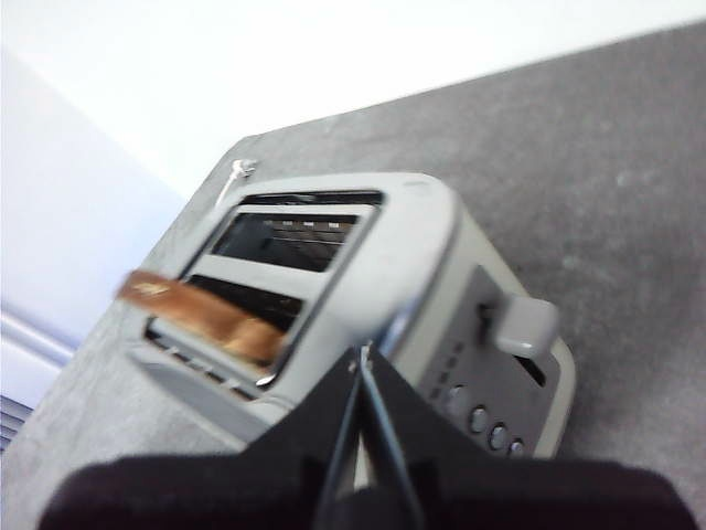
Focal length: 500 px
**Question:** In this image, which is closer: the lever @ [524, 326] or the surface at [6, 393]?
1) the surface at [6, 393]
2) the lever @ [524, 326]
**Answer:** 2)

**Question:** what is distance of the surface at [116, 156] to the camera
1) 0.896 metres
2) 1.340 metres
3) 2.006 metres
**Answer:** 2)

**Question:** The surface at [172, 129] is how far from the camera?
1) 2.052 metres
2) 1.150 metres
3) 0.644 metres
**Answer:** 2)

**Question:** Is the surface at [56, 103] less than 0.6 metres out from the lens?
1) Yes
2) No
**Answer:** 2)

